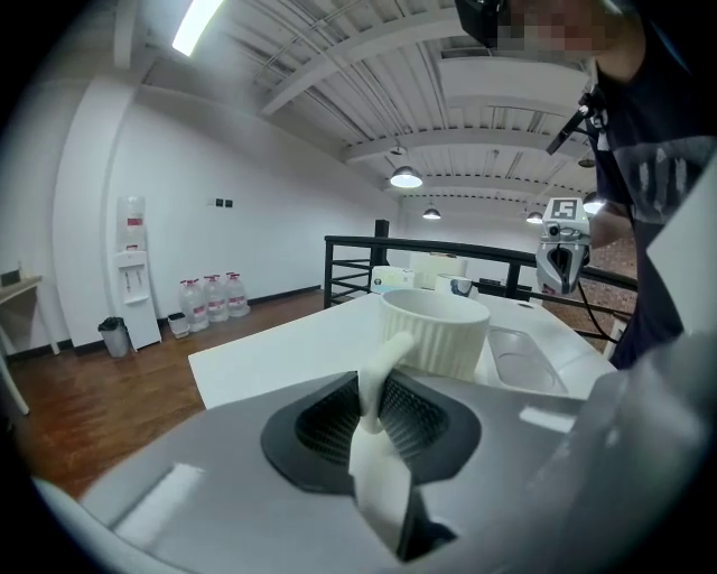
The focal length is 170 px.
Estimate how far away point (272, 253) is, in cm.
210.3
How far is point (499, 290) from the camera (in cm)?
84.2
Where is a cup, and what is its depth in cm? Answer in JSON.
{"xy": [446, 284], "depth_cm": 30.2}
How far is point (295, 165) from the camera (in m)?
2.009
